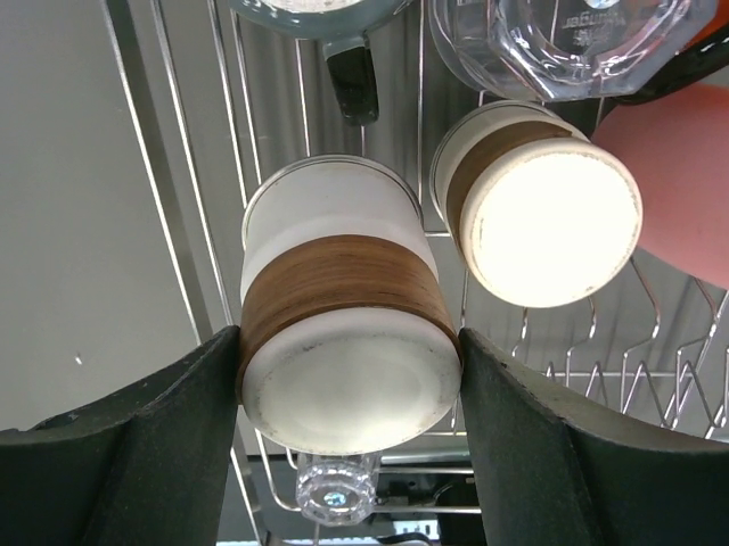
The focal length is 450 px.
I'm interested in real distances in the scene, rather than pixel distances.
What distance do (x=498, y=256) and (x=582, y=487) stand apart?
0.110m

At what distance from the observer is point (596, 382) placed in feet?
1.121

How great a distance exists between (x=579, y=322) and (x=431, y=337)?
0.241 metres

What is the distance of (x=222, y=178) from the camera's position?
10.81 inches

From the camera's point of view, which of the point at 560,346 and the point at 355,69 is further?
the point at 560,346

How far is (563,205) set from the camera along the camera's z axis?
15.7cm

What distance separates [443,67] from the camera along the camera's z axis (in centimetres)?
23.9

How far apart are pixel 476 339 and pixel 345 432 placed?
48 millimetres

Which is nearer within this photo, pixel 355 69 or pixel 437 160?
pixel 355 69

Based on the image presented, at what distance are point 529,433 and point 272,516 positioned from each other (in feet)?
1.404

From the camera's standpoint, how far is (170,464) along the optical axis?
0.086 m

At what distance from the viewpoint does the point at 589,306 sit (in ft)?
1.011

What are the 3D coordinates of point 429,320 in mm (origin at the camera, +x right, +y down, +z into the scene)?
(17, 11, 118)

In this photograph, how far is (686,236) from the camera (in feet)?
0.529

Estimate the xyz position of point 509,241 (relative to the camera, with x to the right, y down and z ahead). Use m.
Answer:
(0.053, -0.013, 0.164)

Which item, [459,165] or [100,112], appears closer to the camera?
[459,165]

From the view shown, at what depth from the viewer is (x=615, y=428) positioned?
0.070m
